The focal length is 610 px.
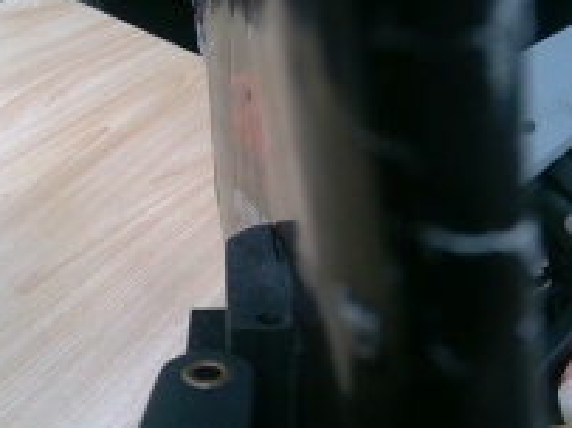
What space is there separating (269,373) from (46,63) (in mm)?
431

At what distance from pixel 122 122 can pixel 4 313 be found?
0.592 feet

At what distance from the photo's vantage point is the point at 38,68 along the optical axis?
44.5 centimetres

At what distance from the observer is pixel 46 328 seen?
28.3cm

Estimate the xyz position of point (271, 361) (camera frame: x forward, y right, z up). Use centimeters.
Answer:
(8.4, -0.2, -2.1)

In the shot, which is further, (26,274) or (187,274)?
(187,274)

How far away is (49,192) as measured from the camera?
352 millimetres

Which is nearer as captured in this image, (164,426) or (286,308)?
(164,426)

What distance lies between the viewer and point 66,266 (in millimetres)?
313

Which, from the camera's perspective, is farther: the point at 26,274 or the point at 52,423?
the point at 26,274

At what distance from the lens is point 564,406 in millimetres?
202

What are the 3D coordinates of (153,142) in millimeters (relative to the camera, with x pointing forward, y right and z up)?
(412, -91, 49)

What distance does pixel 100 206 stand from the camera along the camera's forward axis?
0.35 metres

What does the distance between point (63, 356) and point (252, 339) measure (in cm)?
21.9

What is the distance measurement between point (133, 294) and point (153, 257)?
0.03 m

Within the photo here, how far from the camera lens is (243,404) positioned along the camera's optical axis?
6.8 centimetres

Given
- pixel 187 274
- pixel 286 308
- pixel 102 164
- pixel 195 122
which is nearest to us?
pixel 286 308

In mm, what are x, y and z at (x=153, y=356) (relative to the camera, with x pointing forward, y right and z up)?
(286, -64, -68)

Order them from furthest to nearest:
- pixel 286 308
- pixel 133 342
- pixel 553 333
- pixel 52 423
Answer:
pixel 133 342
pixel 52 423
pixel 553 333
pixel 286 308

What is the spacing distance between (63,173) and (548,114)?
0.28 m

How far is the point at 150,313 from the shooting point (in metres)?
0.30

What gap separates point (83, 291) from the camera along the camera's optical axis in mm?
305

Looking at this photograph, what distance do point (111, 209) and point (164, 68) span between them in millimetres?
176
